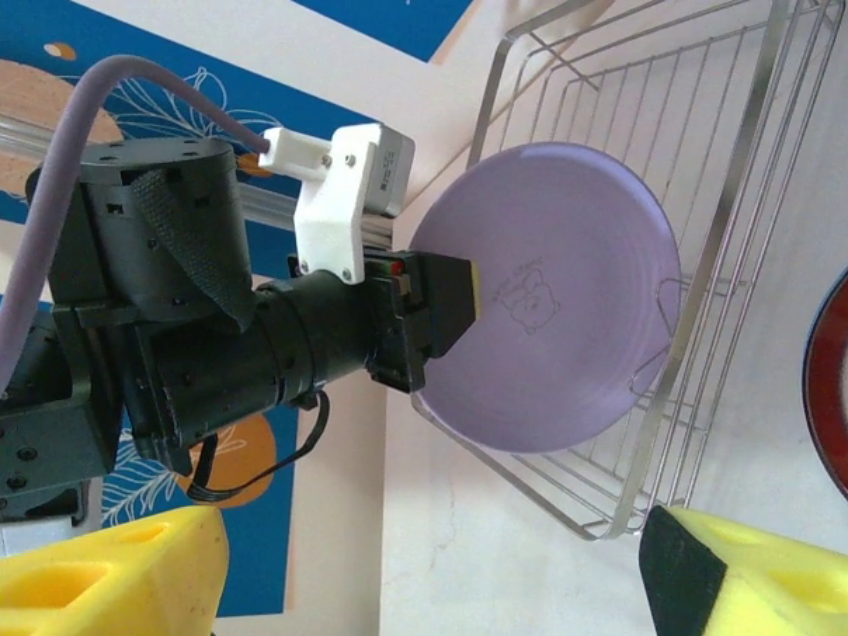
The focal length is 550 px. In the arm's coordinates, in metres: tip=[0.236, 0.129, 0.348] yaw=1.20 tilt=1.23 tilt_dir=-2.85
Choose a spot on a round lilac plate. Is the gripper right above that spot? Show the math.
Round lilac plate: pixel (544, 295)
Where the gripper would land: right of the picture
Error right in the picture ≈ -0.165 m
Error up in the picture ≈ 0.157 m
Picture right, in the arm's axes = (cos(yaw), sin(yaw)) = (cos(1.20), sin(1.20)) = (0.362, 0.932)
Picture up, in the arm's axes = (-sin(yaw), cos(yaw)) = (-0.932, 0.362)
Move = error right × picture right + error up × picture up = -0.165 × (0.362, 0.932) + 0.157 × (-0.932, 0.362) = (-0.206, -0.097) m
New position = tip + move = (0.236, 0.129) + (-0.206, -0.097) = (0.030, 0.032) m
Distance to move = √((-0.206)² + (-0.097)²) = 0.228 m
Lined up (within 0.02 m)? 0.228 ≥ 0.02, so no
